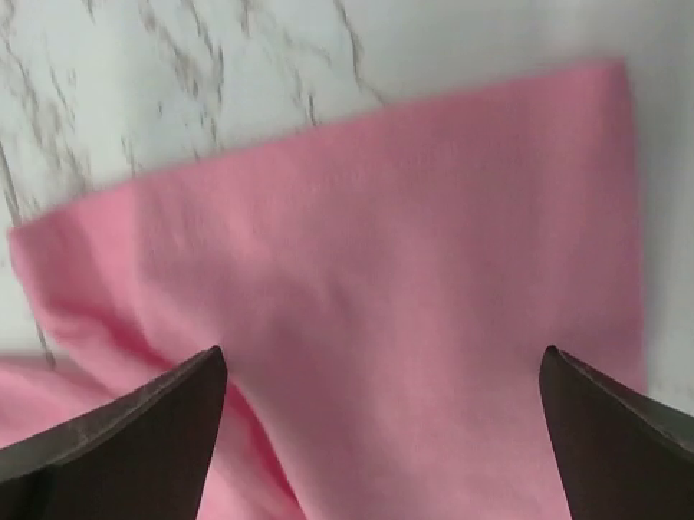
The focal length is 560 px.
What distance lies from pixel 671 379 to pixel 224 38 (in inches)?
5.96

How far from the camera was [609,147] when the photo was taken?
136 millimetres

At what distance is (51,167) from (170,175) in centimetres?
4.1

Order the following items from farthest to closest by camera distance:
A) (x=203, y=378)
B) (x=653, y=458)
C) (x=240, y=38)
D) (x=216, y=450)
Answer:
(x=216, y=450) → (x=240, y=38) → (x=203, y=378) → (x=653, y=458)

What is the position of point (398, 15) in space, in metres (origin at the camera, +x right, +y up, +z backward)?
(0.013, 0.062, -0.144)

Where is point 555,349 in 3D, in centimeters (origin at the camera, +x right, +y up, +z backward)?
(5.4, -2.3, -14.0)

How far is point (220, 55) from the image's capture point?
158mm

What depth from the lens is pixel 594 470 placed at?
107mm

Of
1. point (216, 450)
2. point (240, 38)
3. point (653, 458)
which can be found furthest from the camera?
point (216, 450)

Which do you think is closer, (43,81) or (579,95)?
(579,95)

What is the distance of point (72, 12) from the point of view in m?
0.17

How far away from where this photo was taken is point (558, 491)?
0.16 meters

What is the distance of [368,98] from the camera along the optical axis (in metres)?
0.15

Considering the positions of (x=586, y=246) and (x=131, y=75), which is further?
(x=131, y=75)

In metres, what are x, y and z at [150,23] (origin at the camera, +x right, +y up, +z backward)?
(-0.054, 0.065, -0.162)

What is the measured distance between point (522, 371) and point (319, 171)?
7.9 centimetres

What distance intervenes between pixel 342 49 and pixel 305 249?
55 millimetres

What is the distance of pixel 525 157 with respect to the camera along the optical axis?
0.14m

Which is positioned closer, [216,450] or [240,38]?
[240,38]

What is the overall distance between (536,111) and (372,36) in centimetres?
4.6

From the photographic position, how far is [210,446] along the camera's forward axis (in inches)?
5.41

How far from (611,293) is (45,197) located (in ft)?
0.56

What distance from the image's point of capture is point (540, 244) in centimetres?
14.4
